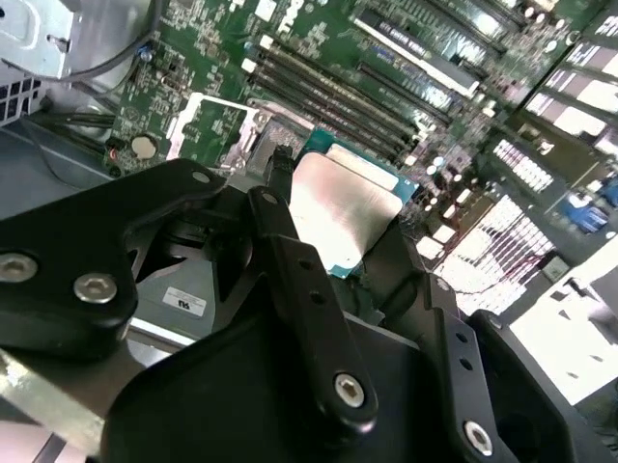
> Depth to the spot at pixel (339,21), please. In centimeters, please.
Around 28.1 cm.
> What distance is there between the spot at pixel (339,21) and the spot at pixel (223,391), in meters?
0.286 m or so.
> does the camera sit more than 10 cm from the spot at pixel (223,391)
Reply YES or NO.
NO
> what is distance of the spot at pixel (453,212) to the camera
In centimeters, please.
34.5 cm from the camera.
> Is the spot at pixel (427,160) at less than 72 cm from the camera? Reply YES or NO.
YES
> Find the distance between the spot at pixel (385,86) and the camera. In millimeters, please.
Looks like 302 mm.
